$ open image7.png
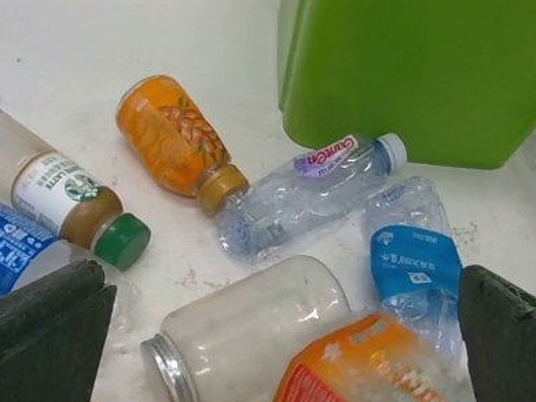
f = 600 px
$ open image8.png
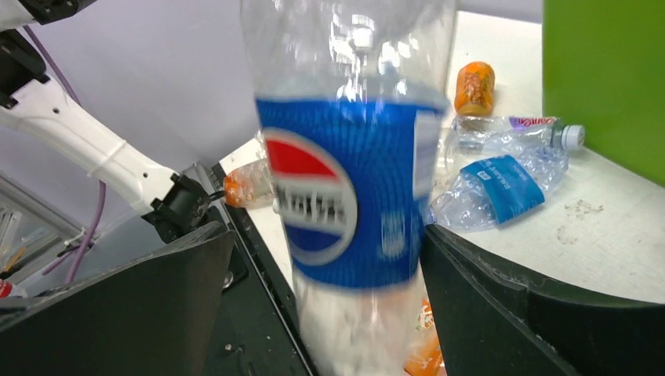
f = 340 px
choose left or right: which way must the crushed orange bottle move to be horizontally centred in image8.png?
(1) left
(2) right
1
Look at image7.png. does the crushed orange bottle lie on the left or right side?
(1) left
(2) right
1
